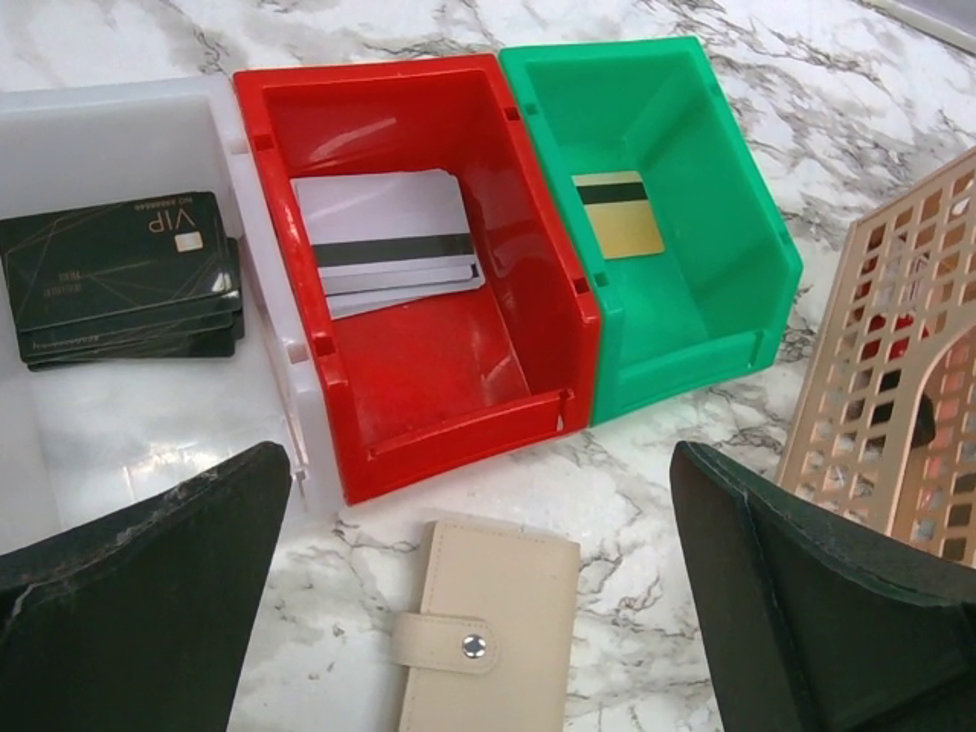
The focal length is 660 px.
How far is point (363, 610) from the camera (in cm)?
29.8
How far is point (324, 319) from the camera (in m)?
0.250
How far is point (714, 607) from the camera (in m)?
0.122
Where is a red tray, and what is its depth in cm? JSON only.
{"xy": [456, 372], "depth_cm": 34.2}
